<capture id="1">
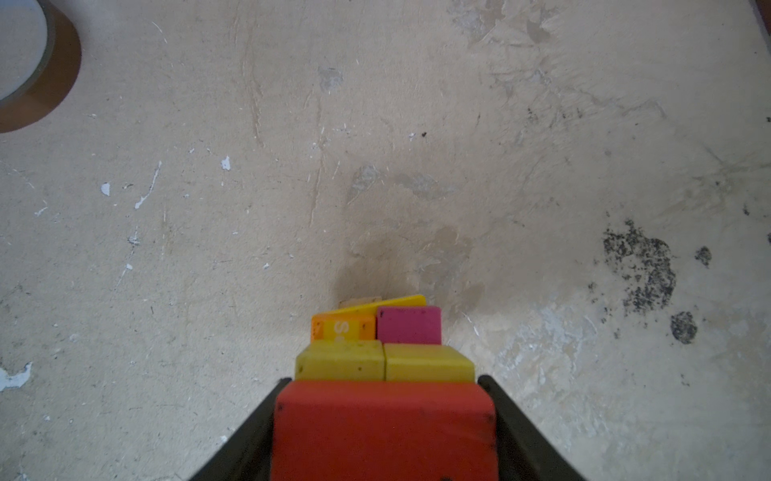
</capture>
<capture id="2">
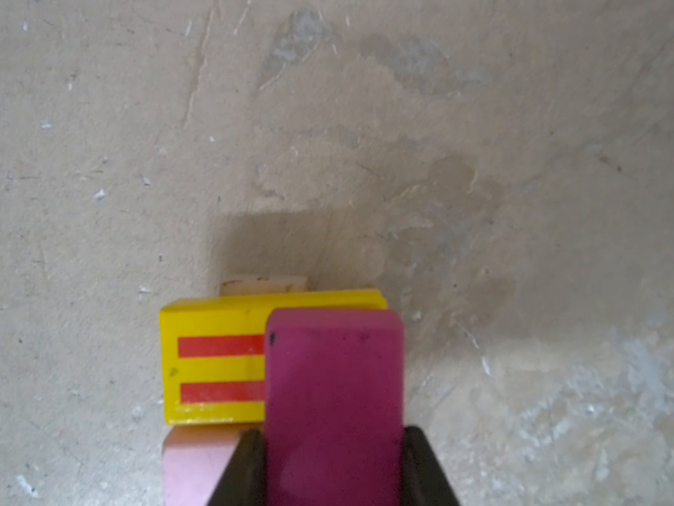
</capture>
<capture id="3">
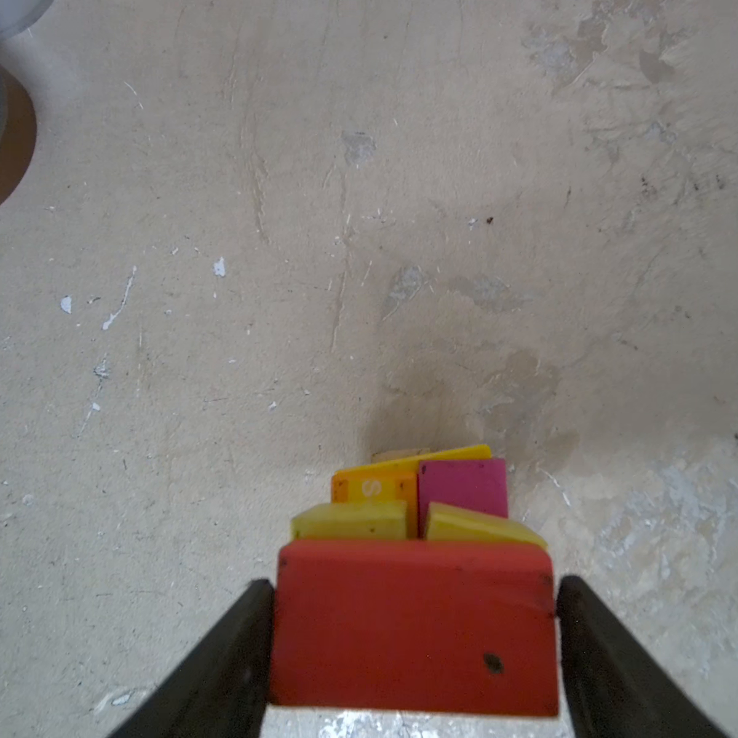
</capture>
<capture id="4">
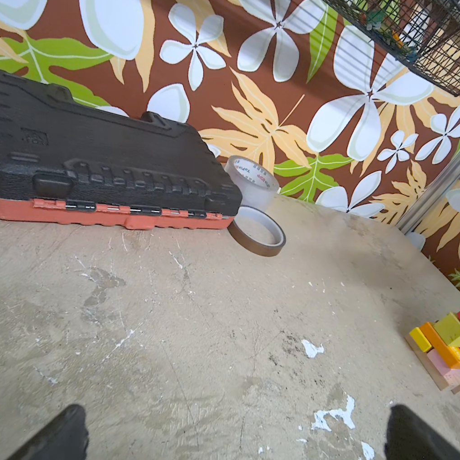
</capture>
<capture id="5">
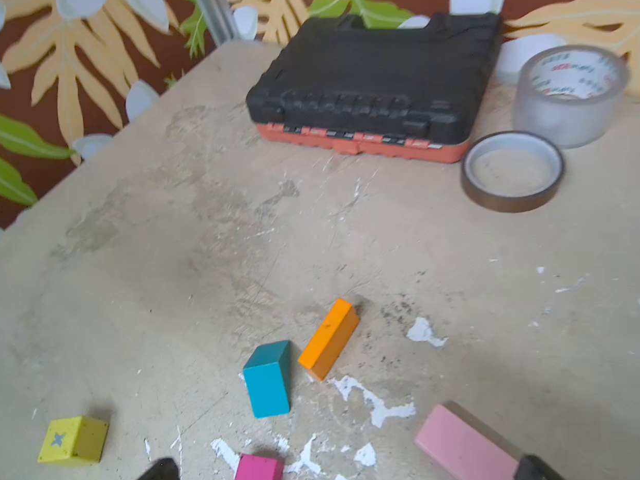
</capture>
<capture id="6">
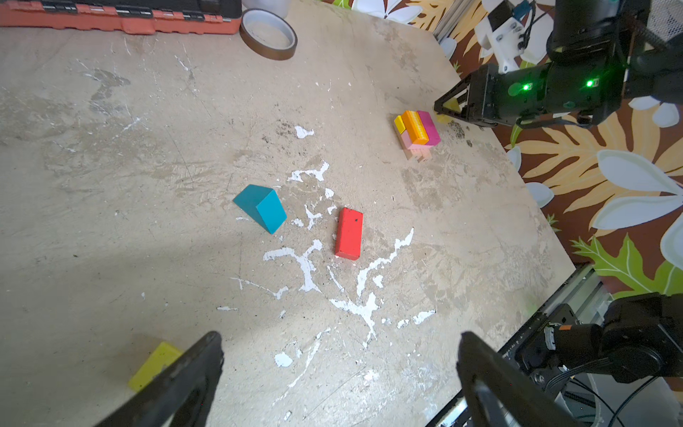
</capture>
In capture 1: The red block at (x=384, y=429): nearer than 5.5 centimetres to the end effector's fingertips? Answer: yes
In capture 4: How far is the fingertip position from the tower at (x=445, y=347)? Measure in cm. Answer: approximately 40 centimetres
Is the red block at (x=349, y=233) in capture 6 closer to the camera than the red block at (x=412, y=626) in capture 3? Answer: no
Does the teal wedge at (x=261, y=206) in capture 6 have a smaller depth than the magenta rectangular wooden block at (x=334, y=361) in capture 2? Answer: no
